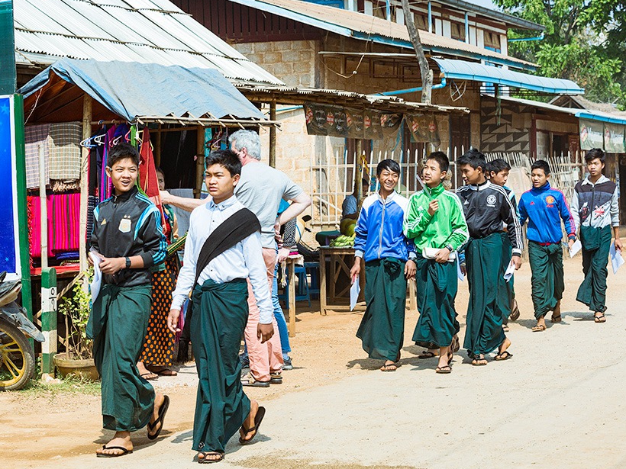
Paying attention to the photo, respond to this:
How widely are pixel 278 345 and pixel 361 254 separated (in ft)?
3.71

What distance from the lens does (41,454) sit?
20.1 ft

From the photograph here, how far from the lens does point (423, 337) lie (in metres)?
9.04

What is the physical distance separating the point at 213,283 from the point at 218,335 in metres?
0.31

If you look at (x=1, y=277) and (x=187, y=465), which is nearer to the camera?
(x=187, y=465)

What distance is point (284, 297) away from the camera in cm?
1308

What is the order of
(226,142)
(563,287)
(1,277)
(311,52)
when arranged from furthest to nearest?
(311,52), (563,287), (226,142), (1,277)

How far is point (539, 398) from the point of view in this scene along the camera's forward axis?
7.57 meters

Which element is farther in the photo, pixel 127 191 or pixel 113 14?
pixel 113 14

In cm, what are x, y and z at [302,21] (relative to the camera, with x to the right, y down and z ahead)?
(-20, -408, 1943)

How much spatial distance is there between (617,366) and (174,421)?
4.11m

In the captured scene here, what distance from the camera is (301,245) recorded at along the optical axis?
13.4 meters

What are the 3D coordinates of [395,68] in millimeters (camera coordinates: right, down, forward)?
(1832, -3688, 22553)

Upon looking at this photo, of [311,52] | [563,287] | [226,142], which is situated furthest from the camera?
[311,52]

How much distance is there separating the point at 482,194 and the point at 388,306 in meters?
1.49

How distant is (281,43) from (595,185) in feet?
32.8

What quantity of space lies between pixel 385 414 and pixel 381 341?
6.44ft

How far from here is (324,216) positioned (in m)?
18.0

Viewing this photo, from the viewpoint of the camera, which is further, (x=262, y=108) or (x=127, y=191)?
(x=262, y=108)

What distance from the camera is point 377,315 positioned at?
9.02m

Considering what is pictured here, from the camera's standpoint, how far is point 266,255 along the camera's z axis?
8218 mm

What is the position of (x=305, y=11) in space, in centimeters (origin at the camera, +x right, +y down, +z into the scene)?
(-15, -445, 2015)

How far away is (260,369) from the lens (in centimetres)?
835
